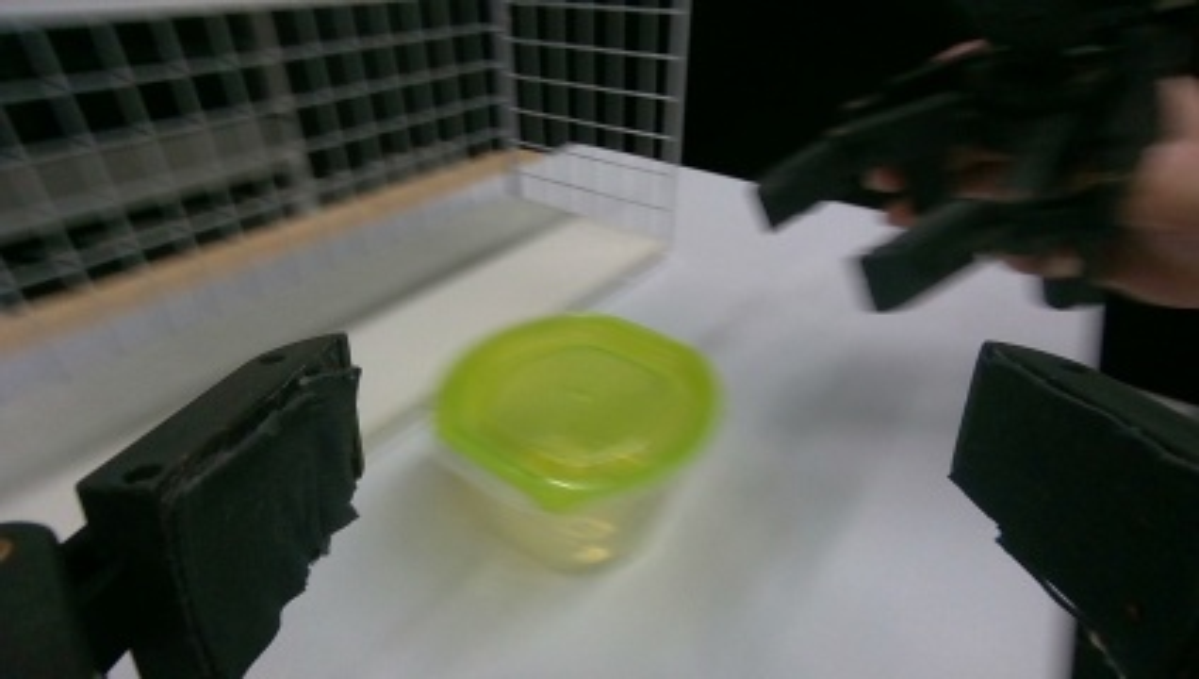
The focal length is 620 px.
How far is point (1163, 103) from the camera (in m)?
0.20
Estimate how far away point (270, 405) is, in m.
0.07
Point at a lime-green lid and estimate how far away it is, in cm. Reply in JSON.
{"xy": [575, 403], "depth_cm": 23.4}
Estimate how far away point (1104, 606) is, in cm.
7.0
